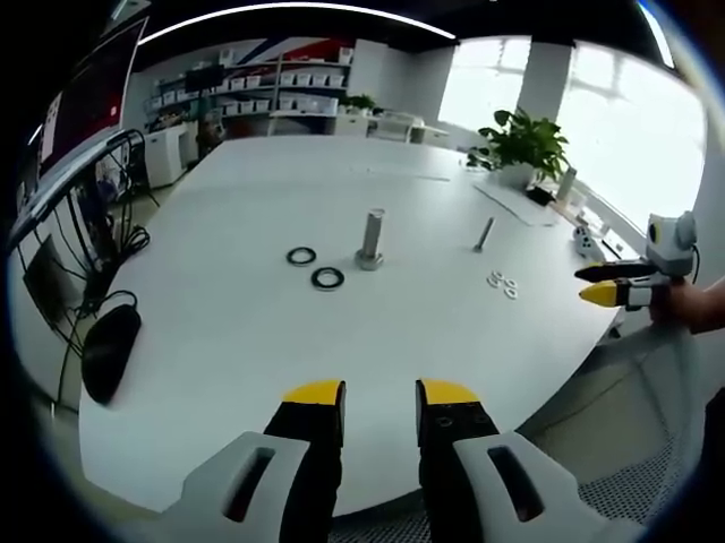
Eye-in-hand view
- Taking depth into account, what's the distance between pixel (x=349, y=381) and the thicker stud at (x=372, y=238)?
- 15.2 centimeters
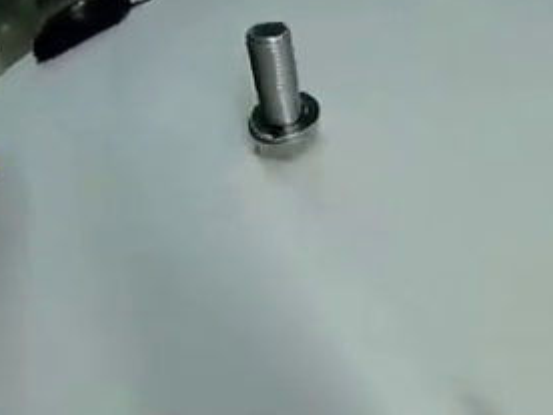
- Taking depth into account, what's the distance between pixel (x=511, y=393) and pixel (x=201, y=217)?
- 16.2 centimeters
